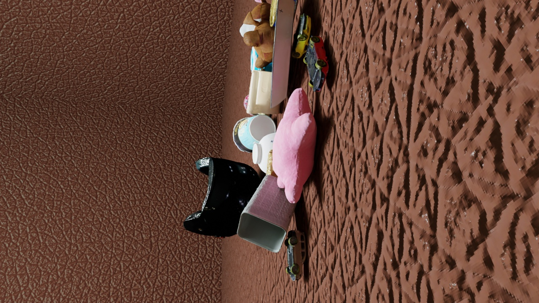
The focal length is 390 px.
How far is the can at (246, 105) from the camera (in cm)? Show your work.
Opposite edges: (246, 95), (256, 115)
Real span ≈ 6.9 cm
Apparent span = √((256 − 246)² + (115 − 95)²) = 22 px
Depth = focal length × real span ÷ apparent span = 390 × 6.9 ÷ 22 = 122.3 cm
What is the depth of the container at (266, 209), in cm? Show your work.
Opposite edges: (276, 177), (249, 242)
Real span ≈ 13.8 cm
Apparent span = √((276 − 249)² + (242 − 177)²) = 70 px
Depth = focal length × real span ÷ apparent span = 390 × 13.8 ÷ 70 = 76.9 cm
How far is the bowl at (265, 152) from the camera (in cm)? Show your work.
Opposite edges: (270, 133), (266, 173)
Real span ≈ 9.7 cm
Apparent span = √((270 − 266)² + (173 − 133)²) = 40 px
Depth = focal length × real span ÷ apparent span = 390 × 9.7 ÷ 40 = 94.6 cm
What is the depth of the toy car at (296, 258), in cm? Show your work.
Opposite edges: (294, 230), (297, 279)
Real span ≈ 9.2 cm
Apparent span = √((297 − 294)² + (279 − 230)²) = 49 px
Depth = focal length × real span ÷ apparent span = 390 × 9.2 ÷ 49 = 73.2 cm
